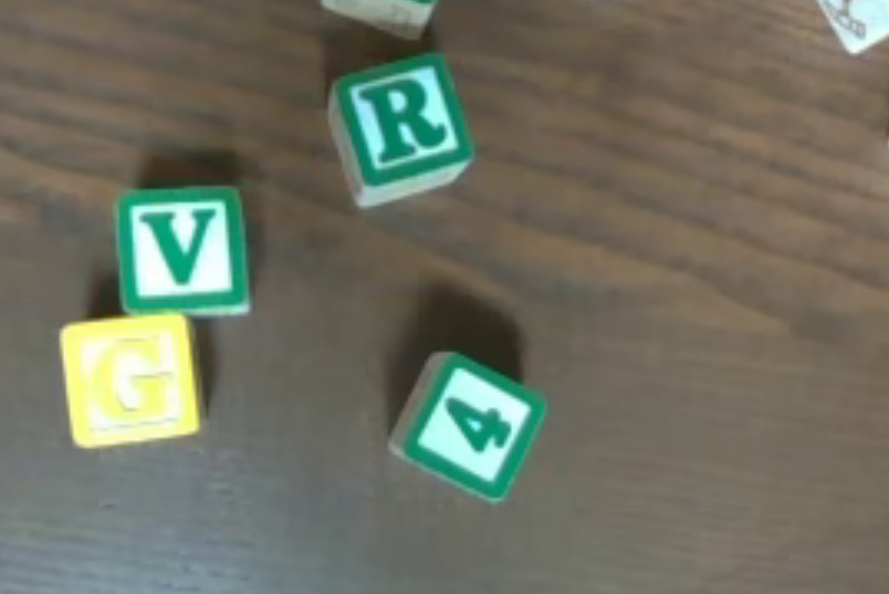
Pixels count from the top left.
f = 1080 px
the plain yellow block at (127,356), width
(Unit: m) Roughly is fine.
0.03
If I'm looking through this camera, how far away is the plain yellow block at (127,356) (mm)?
264
